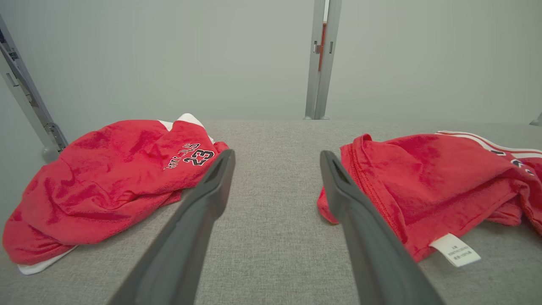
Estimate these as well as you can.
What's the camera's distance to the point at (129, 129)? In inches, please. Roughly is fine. 14 in
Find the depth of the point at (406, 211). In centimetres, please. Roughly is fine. 21 cm
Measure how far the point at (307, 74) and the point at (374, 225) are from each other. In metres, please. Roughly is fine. 0.71 m
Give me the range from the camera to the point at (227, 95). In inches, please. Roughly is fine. 29 in
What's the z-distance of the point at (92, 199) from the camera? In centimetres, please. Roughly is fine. 22 cm
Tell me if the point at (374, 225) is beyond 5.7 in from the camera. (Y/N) N
